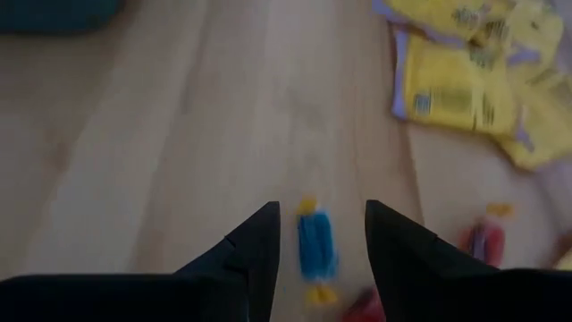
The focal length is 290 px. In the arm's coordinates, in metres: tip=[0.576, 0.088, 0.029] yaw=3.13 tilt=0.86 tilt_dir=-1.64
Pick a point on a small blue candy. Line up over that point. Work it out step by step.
Small blue candy: pixel (315, 246)
Spot straight below the gripper: (307, 230)
Gap right in the picture ≈ 0.003 m
Gap up in the picture ≈ -0.007 m
Picture right, in the arm's axes = (cos(yaw), sin(yaw)) = (cos(3.13), sin(3.13)) = (-1.000, 0.012)
Picture up, in the arm's axes = (-sin(yaw), cos(yaw)) = (-0.012, -1.000)
Move = gap right · picture right + gap up · picture up = 0.003 · (-1.000, 0.012) + (-0.007) · (-0.012, -1.000) = (-0.003, 0.007) m
New position = tip + move = (0.576, 0.088) + (-0.003, 0.007) = (0.573, 0.095) m
Distance to move = √((-0.003)² + 0.007²) = 0.008 m
Lined up before moving (within 0.02 m)? 0.008 < 0.02, so yes
